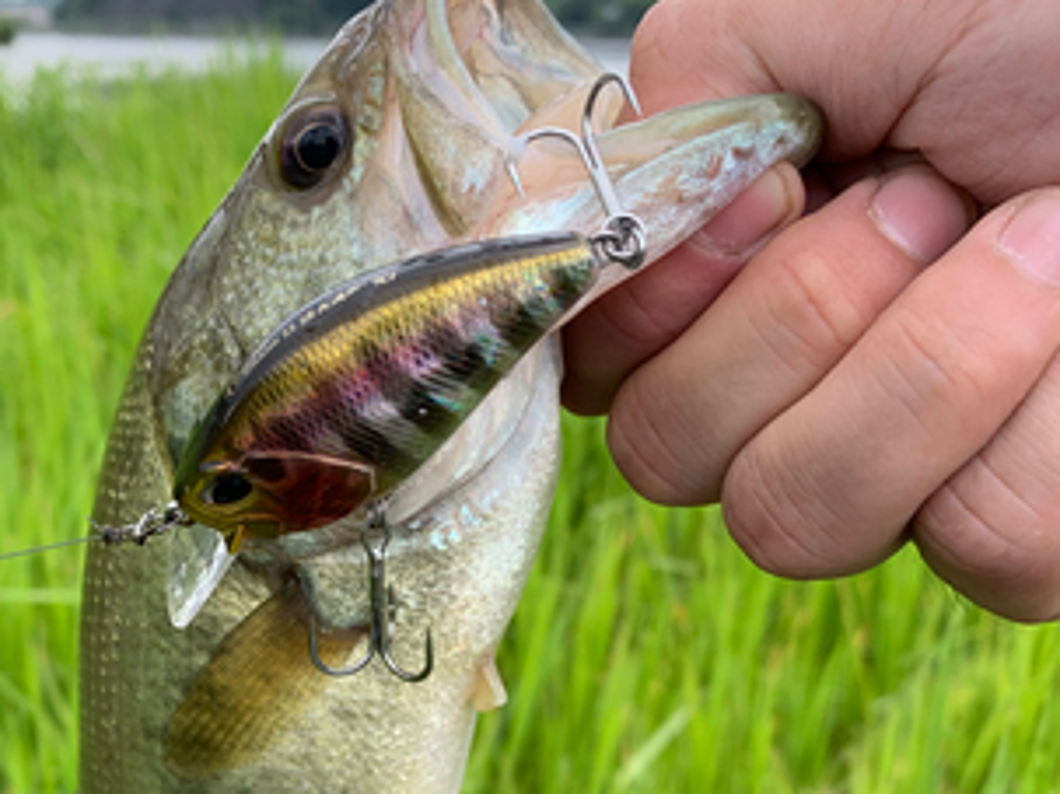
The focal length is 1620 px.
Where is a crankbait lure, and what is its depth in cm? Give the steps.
Position in the image: (376, 383)
Endpoints: (187, 512), (589, 239)
Span in pixels = √((589 - 187)² + (512 - 239)²) = 486 px
Real span ≈ 5.4 cm
Depth = focal length · real span / span in pixels = 1620 · 5.4 / 486 = 18.0 cm
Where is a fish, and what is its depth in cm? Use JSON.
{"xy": [222, 680], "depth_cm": 22.1}
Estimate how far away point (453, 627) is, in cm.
22.1
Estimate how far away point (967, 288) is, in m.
0.22
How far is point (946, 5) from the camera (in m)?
0.22
